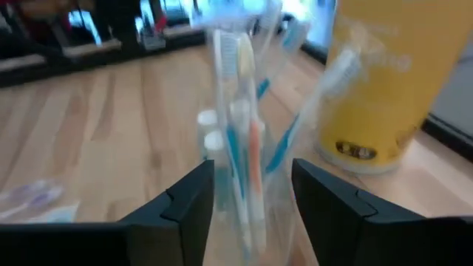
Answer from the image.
| fingertips to the toothbrush at pixel [247, 67] (centimeters) | left by 0.2, up by 3.8, forward by 7.8 |
